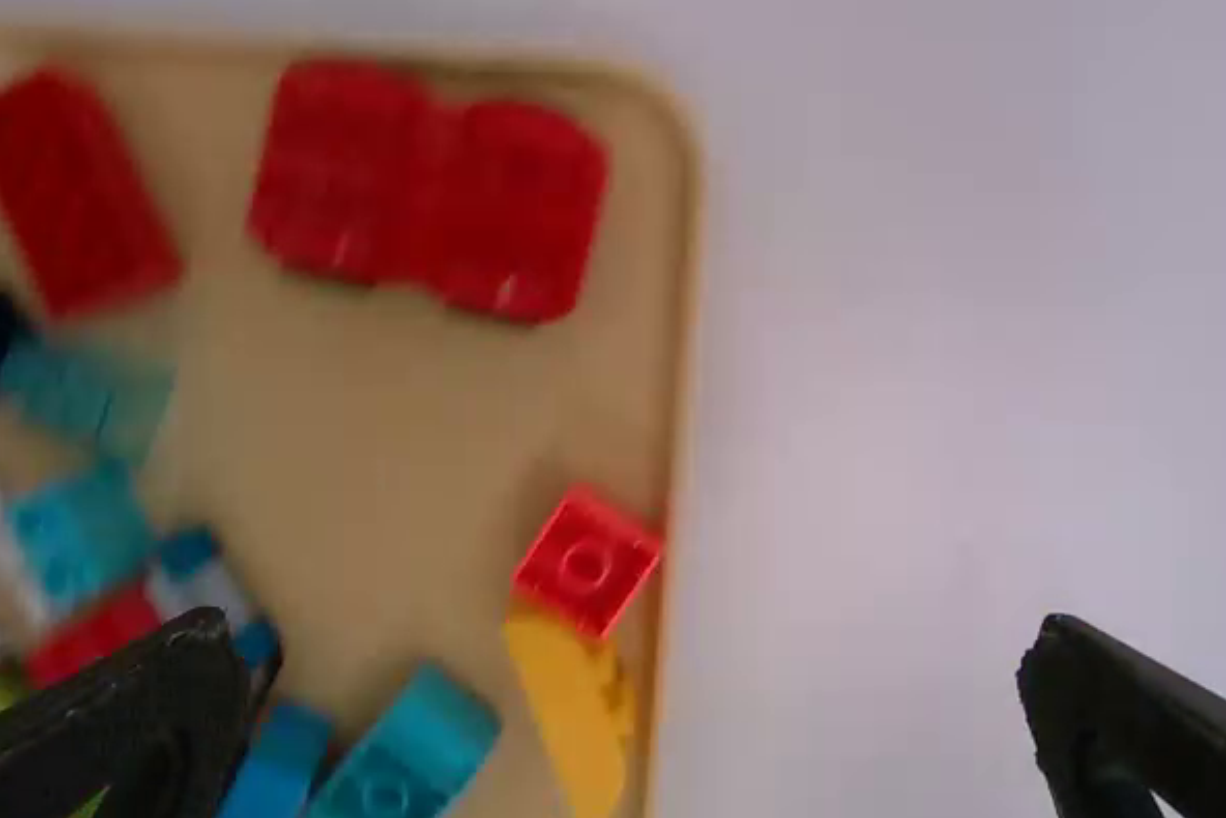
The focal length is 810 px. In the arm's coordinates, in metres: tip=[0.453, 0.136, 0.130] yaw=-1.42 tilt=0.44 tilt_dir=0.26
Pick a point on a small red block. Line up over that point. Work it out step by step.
Small red block: pixel (589, 562)
Where the gripper would land: (654, 468)
Offset right in the image ≈ -0.018 m
Offset up in the image ≈ -0.025 m
Image right, in the arm's axes = (cos(yaw), sin(yaw)) = (cos(-1.42), sin(-1.42)) = (0.150, -0.989)
Image up, in the arm's axes = (-sin(yaw), cos(yaw)) = (0.989, 0.150)
Move = offset right × image right + offset up × image up = -0.018 × (0.150, -0.989) + (-0.025) × (0.989, 0.150) = (-0.027, 0.014) m
New position = tip + move = (0.453, 0.136) + (-0.027, 0.014) = (0.426, 0.150) m
Distance to move = √((-0.027)² + 0.014²) = 0.030 m
Lined up before the move (within 0.02 m)? 0.030 ≥ 0.02, so no
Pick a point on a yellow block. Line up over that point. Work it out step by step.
Yellow block: pixel (566, 715)
Where the gripper would land: (654, 468)
Offset right in the image ≈ -0.024 m
Offset up in the image ≈ -0.064 m
Image right, in the arm's axes = (cos(yaw), sin(yaw)) = (cos(-1.42), sin(-1.42)) = (0.150, -0.989)
Image up, in the arm's axes = (-sin(yaw), cos(yaw)) = (0.989, 0.150)
Move = offset right × image right + offset up × image up = -0.024 × (0.150, -0.989) + (-0.064) × (0.989, 0.150) = (-0.067, 0.014) m
New position = tip + move = (0.453, 0.136) + (-0.067, 0.014) = (0.386, 0.150) m
Distance to move = √((-0.067)² + 0.014²) = 0.068 m
Lined up before the move (within 0.02 m)? 0.068 ≥ 0.02, so no
